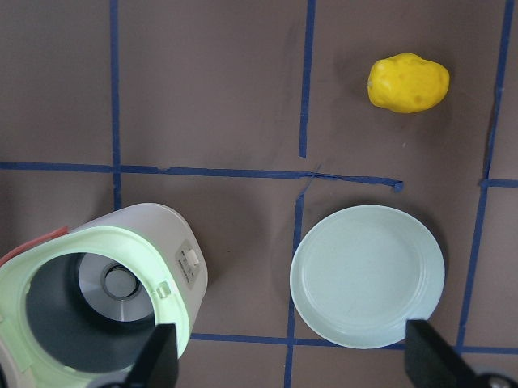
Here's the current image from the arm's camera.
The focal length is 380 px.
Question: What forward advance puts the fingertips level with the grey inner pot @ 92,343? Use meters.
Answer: That'd be 0.260 meters.

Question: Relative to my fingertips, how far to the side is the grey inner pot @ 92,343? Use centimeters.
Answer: Close to 20.8 centimeters left.

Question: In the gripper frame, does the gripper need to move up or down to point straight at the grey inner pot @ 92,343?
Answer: Go down.

